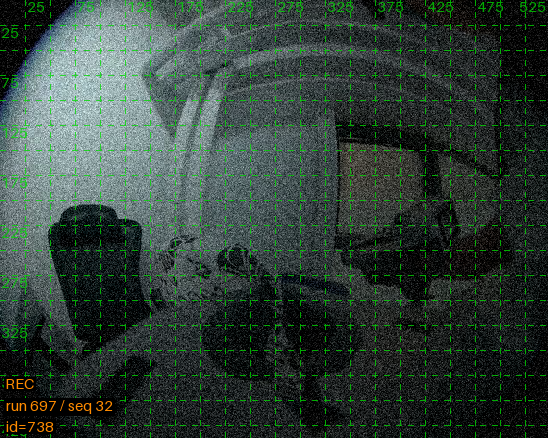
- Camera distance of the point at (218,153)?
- around 73.6 centimeters
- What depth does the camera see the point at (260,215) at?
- around 68.0 centimeters
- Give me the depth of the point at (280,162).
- around 64.3 centimeters
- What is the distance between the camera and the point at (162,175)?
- around 74.3 centimeters
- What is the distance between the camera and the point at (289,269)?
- around 65.3 centimeters
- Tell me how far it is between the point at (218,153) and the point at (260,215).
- around 49.1 centimeters
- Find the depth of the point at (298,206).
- around 62.9 centimeters
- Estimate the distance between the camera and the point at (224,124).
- around 72.3 centimeters
